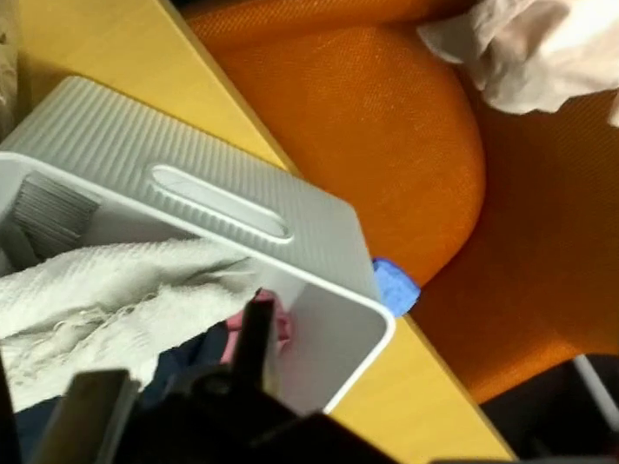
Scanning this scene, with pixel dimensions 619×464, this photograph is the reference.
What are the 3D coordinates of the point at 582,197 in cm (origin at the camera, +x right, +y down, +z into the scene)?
(31.3, -3.9, 72.2)

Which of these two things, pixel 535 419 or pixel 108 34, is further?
pixel 535 419

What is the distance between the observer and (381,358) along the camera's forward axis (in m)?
0.682

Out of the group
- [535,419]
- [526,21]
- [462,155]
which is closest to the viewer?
[526,21]

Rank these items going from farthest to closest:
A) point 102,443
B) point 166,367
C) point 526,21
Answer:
point 166,367
point 526,21
point 102,443

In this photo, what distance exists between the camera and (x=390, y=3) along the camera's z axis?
584 mm

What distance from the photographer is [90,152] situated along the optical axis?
401 mm

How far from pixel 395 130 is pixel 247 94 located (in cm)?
19.9

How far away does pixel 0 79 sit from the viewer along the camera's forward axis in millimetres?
421

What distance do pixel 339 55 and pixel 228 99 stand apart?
1.037ft

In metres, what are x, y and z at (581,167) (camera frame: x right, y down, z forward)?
(0.304, -0.072, 0.704)

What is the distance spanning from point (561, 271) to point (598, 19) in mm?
423

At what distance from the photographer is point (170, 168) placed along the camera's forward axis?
0.438m

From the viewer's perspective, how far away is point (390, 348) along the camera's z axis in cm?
67.5

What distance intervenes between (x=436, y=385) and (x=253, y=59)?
1.448ft

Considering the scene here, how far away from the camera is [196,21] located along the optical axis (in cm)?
57.5

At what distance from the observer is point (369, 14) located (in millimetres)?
598

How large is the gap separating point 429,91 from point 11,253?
53.4 cm

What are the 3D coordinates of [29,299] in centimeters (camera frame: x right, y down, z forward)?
(-20.2, 4.9, 47.0)

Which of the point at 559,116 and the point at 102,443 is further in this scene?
the point at 559,116

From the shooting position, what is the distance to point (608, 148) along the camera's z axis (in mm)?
649

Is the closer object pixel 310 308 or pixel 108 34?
pixel 108 34

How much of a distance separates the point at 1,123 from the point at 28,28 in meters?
0.096
